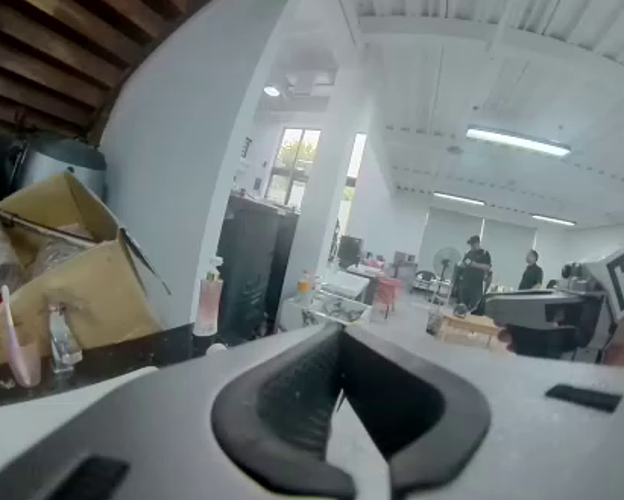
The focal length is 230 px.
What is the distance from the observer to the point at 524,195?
3253mm

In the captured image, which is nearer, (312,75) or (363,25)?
(363,25)

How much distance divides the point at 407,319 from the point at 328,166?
3.266 m

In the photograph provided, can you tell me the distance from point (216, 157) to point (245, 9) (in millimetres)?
1019

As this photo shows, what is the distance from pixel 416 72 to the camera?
5.387 ft

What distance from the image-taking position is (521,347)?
0.201 m

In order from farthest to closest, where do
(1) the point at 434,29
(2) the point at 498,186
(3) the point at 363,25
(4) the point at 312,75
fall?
(2) the point at 498,186 → (4) the point at 312,75 → (3) the point at 363,25 → (1) the point at 434,29

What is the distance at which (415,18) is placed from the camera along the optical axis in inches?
39.96

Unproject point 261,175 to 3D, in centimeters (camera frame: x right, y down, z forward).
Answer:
(-88.0, -125.7, 376.4)

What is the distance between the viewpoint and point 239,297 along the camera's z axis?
1388 mm

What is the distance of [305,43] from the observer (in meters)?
1.683

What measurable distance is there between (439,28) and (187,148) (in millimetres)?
1801

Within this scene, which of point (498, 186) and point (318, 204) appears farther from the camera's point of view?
point (498, 186)

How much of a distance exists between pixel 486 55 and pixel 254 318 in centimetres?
249.1

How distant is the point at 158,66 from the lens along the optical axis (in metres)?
1.259

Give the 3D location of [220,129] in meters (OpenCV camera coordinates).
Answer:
(-0.437, -0.541, 0.944)

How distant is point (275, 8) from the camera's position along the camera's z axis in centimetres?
83.7

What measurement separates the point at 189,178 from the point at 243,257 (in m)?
0.545

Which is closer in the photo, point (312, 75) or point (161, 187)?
point (161, 187)

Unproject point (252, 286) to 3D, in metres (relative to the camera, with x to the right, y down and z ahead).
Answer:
(-0.383, 0.239, 1.487)

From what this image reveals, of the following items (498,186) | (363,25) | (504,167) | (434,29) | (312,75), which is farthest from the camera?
(498,186)

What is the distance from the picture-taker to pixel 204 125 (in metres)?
0.991

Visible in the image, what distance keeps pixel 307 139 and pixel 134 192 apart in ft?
9.409
